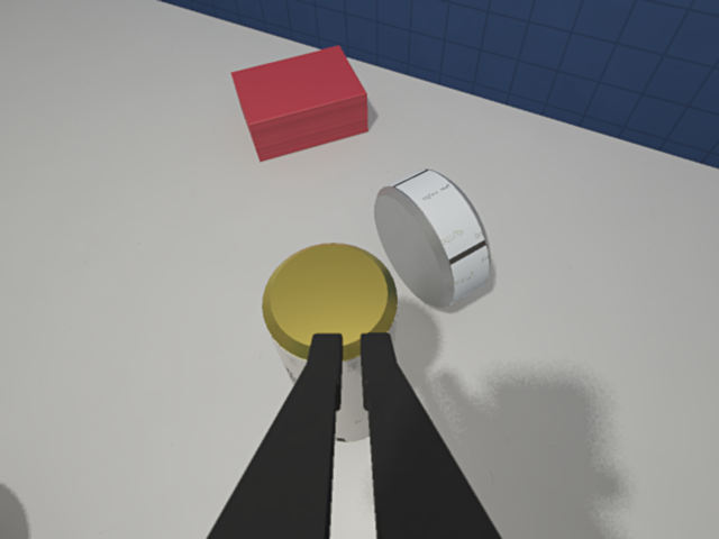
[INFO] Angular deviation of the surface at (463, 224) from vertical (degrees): 59 deg
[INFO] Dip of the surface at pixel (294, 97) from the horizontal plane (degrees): 0 deg
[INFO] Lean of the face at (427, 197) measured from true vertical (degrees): 88 deg
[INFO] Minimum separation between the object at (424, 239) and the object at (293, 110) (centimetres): 10.7 centimetres
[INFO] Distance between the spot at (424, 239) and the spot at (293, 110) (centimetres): 17.8 centimetres
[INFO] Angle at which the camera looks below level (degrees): 58 deg
